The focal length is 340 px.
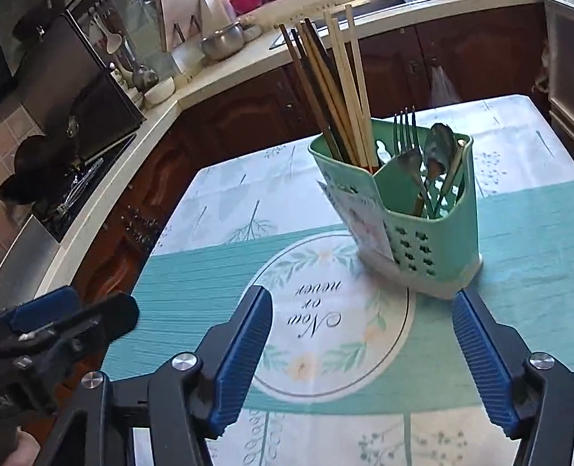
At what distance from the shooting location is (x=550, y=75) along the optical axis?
851mm

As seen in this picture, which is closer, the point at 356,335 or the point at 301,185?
the point at 356,335

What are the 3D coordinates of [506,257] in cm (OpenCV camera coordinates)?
(20.2, 2.6, 27.7)

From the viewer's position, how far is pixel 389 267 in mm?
308

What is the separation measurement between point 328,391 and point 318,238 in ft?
0.619

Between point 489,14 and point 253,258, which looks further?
point 489,14

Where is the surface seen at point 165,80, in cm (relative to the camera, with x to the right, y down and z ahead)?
(-53.7, -61.7, 130.0)

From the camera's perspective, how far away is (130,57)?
130.2 centimetres

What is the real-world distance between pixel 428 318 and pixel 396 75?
0.987m

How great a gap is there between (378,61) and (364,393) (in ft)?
3.410

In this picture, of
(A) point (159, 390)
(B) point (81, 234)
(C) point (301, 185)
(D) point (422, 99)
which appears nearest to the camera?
(A) point (159, 390)

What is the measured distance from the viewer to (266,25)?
1511 millimetres

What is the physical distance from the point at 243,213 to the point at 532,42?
1.113m

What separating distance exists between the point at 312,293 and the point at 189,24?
1513 millimetres

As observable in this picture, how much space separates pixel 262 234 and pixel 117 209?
1.867 feet

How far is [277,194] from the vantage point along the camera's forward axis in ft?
1.682

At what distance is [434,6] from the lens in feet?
2.743

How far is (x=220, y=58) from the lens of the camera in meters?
1.357

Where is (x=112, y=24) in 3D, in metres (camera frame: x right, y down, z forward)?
(-0.870, -0.918, 1.248)

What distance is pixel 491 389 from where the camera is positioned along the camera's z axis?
0.237 feet

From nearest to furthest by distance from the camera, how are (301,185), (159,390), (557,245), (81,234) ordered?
(159,390) < (557,245) < (301,185) < (81,234)

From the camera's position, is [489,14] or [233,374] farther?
[489,14]

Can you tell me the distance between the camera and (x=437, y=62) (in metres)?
0.961
